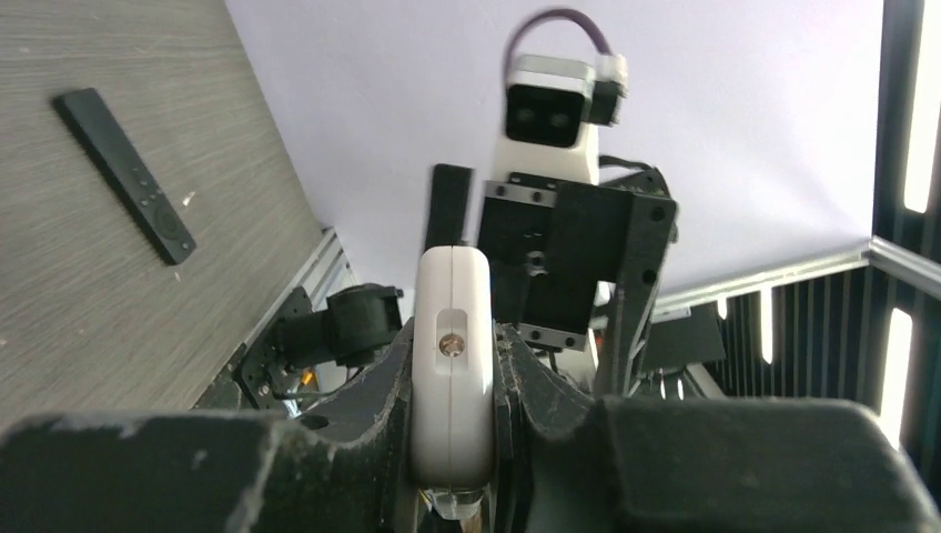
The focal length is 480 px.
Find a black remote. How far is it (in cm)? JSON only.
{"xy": [80, 106], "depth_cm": 36.0}
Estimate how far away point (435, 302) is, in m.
0.107
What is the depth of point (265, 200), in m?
0.630
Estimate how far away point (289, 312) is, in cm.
59.9
